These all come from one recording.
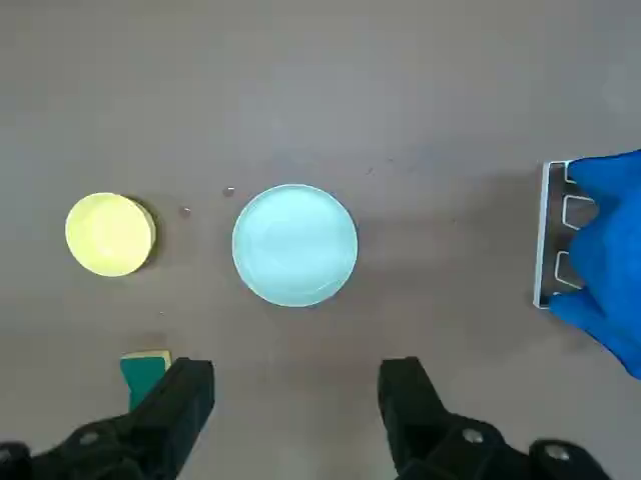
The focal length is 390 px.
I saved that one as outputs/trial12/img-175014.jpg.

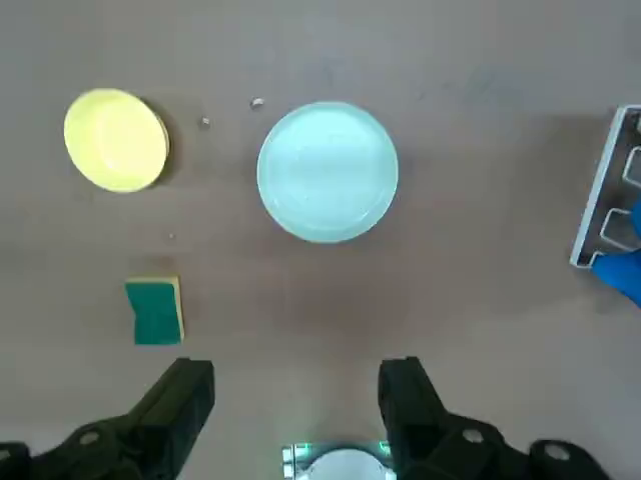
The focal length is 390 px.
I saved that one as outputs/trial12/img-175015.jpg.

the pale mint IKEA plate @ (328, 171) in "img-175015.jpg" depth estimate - 51.8 cm
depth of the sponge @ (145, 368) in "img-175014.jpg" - 59.3 cm
